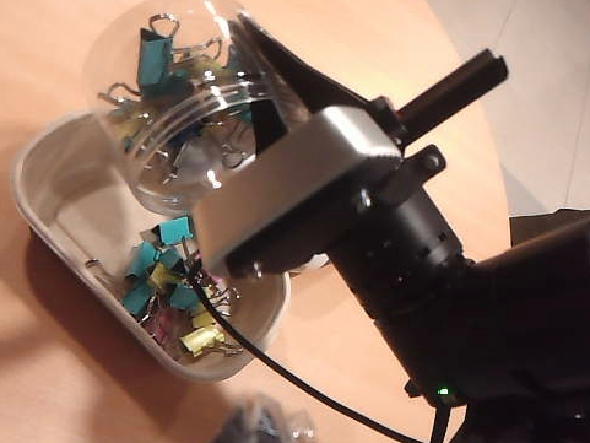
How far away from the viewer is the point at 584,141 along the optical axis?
262.2 centimetres

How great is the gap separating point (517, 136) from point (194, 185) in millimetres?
2259

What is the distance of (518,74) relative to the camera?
2489mm

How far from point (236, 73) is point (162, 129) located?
4.2 centimetres

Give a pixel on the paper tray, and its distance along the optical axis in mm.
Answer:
(52, 157), 347 mm

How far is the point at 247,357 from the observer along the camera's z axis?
0.342m

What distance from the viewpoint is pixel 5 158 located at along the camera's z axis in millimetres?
364

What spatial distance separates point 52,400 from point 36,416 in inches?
0.44

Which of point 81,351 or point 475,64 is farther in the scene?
point 81,351

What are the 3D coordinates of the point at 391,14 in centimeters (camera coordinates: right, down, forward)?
(12.2, -26.1, 69.2)

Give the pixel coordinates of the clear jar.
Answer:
(187, 90)

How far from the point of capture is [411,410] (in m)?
0.468

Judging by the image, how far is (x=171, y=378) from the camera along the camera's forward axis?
1.210ft

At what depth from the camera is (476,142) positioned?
683mm

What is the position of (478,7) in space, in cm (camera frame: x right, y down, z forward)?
(84.1, -97.6, 251.4)

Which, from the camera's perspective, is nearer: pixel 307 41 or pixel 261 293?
pixel 261 293

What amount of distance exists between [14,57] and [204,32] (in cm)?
21.3

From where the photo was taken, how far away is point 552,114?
8.329 ft

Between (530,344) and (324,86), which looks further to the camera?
(324,86)
